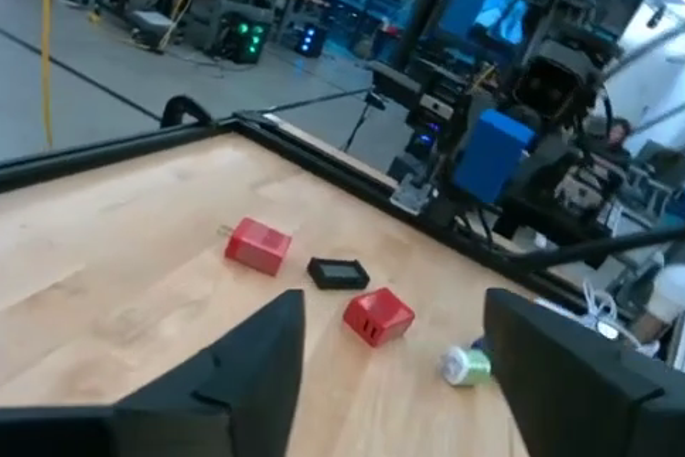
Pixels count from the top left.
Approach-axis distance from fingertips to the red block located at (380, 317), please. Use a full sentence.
Along where the gripper points, the separation between its tips and the red block located at (380, 317) is 0.279 metres.
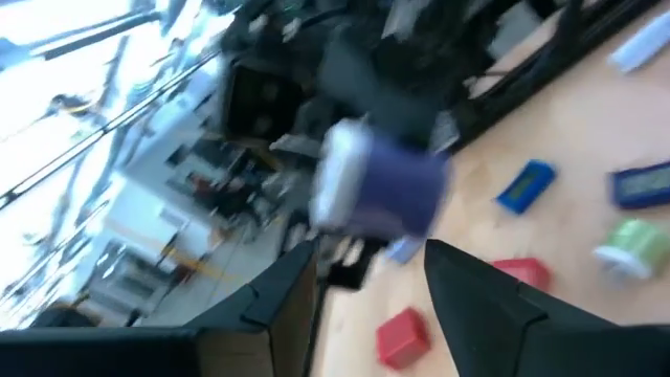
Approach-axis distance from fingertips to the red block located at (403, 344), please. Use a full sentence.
Along where the gripper points, the separation between its tips and the red block located at (403, 344) is 0.187 metres.
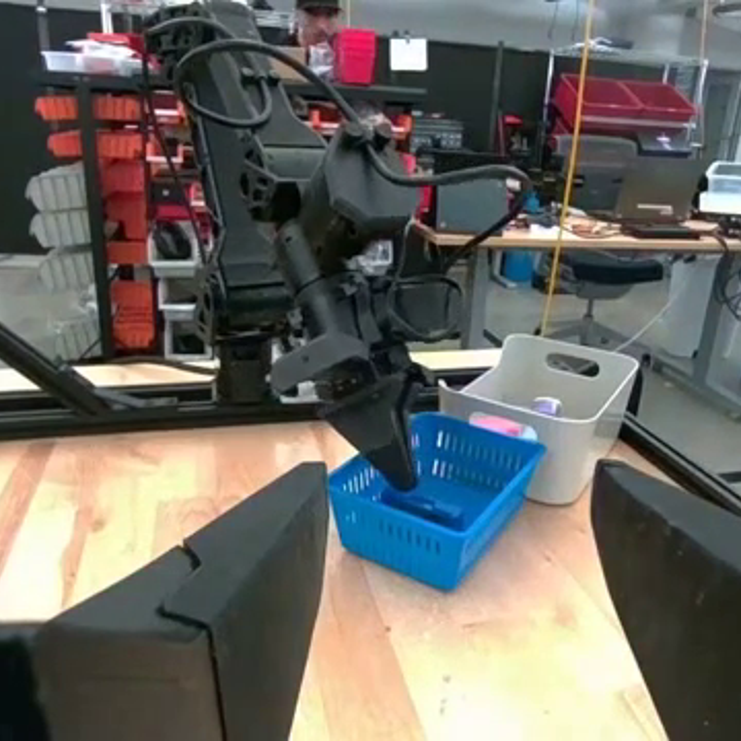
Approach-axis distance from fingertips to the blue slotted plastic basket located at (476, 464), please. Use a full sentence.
Along where the gripper points, the separation between its tips and the blue slotted plastic basket located at (476, 464) is 0.392 metres.
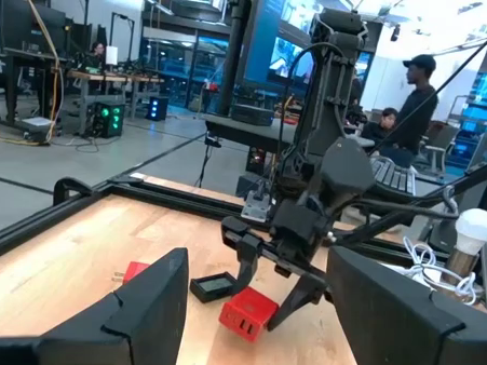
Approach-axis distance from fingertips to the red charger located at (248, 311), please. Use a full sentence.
Along where the gripper points, the separation between its tips and the red charger located at (248, 311) is 0.214 metres.
